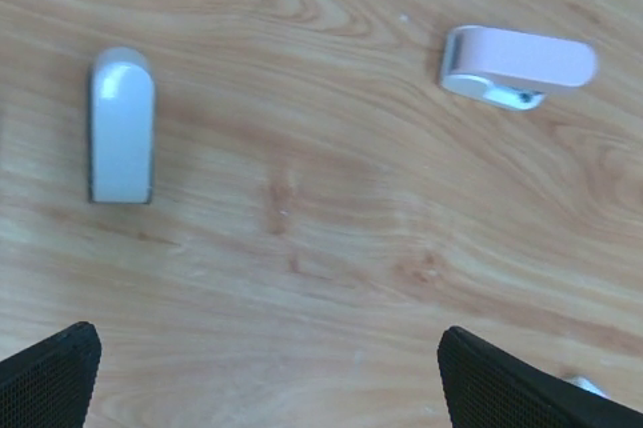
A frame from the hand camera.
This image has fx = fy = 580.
Input: how far away is the tiny pink stapler at (507, 67) from the camera in this shot
Report lengths in millimeters. Number only.
Output: 275
Input: From the image, estimate how long the tiny pink stapler at (507, 67) really is. Report lengths in millimeters. Number only.
Output: 68
